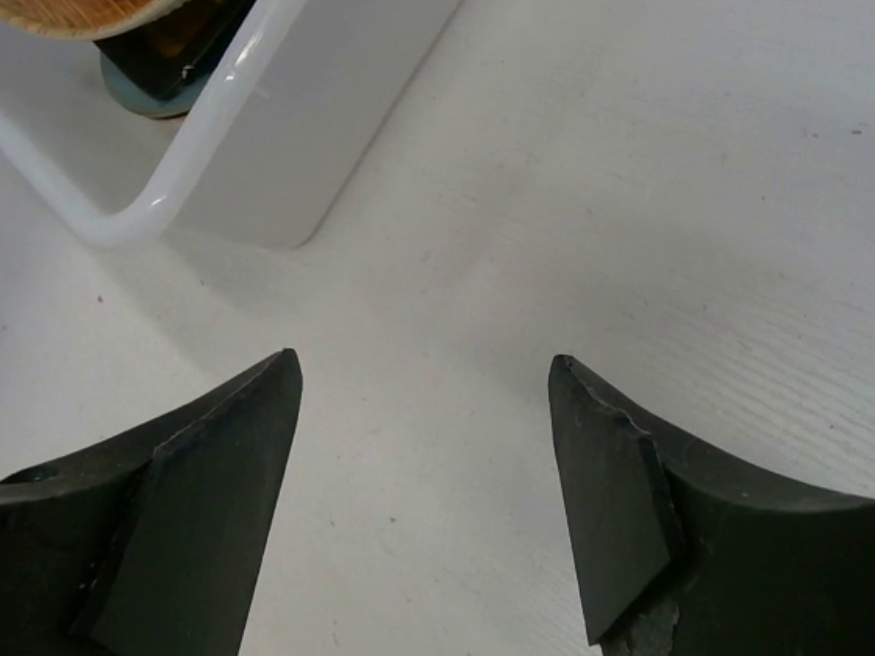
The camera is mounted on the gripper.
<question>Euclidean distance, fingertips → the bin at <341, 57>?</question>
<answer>207 millimeters.</answer>
